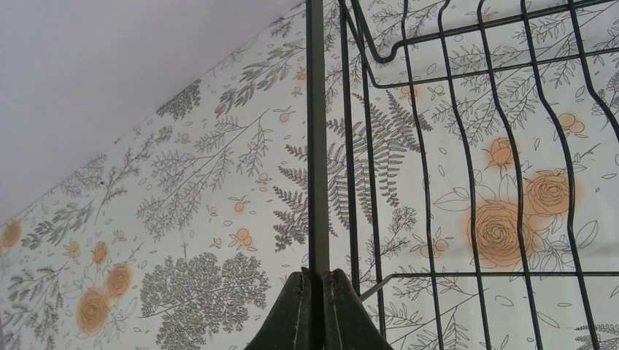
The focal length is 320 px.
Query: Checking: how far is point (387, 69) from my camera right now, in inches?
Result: 10.3 inches
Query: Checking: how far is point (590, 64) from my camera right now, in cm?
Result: 21.5 centimeters
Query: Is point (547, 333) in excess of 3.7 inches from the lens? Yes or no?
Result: yes
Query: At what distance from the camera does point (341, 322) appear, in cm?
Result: 6.2 centimeters
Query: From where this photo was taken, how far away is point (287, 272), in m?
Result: 0.252 meters
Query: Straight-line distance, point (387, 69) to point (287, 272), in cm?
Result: 18.4 centimeters
